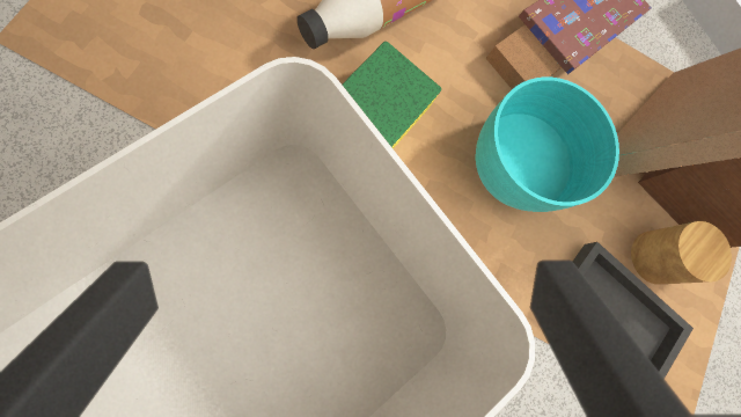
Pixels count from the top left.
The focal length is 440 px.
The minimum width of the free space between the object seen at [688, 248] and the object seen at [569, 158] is 7.8cm.
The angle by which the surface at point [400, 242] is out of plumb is 0 degrees.
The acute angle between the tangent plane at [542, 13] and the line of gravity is 81 degrees.
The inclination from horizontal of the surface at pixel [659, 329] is 1 degree.
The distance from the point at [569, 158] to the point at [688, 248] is 12.4cm.
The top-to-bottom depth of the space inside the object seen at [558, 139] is 5.4cm.
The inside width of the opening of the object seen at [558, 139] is 10.6cm.
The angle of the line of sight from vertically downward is 15 degrees.
